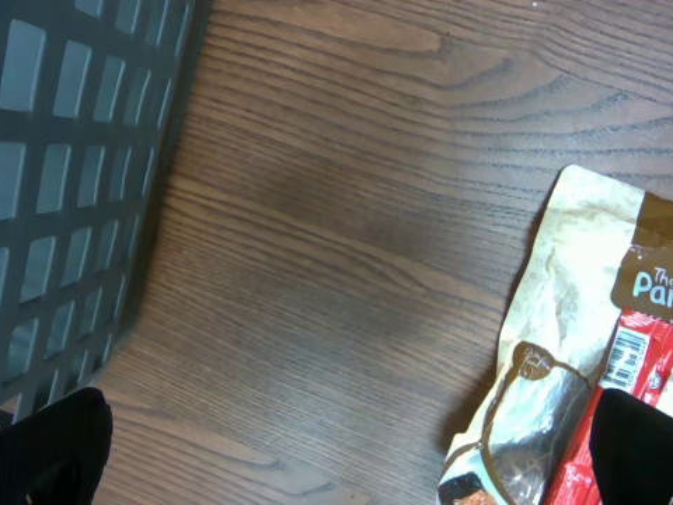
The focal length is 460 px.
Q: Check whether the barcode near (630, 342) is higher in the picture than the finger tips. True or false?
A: True
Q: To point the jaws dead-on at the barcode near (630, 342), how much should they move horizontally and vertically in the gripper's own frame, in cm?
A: right: 14.4, down: 6.7
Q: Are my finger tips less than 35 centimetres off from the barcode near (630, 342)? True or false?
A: True
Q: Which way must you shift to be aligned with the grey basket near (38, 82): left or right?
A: left
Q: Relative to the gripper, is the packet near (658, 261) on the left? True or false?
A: False
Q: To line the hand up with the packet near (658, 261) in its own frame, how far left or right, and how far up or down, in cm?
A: right: 16.1, down: 3.2
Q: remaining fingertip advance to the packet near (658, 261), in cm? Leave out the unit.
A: 13.4
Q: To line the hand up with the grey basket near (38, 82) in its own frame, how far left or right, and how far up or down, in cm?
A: left: 9.3, up: 5.9
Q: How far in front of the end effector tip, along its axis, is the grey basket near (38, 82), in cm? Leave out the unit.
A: 7.7
